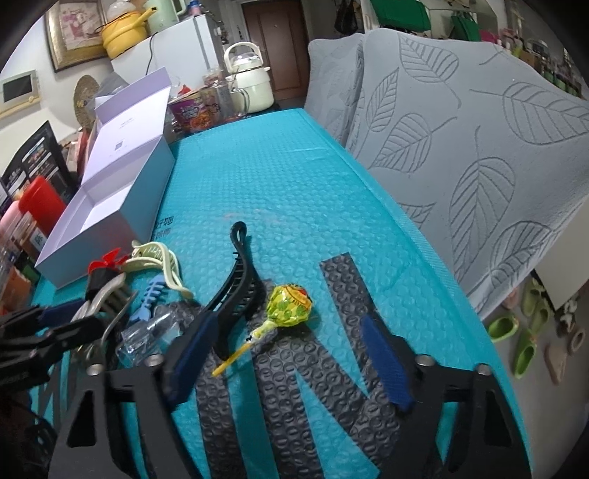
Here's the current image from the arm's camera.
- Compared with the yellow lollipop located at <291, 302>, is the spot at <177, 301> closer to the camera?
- No
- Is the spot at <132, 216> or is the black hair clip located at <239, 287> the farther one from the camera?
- Seen from the camera, of the spot at <132, 216> and the black hair clip located at <239, 287> the further one is the spot at <132, 216>.
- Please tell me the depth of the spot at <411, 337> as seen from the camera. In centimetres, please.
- The camera is separated from the spot at <411, 337> by 11.7cm.
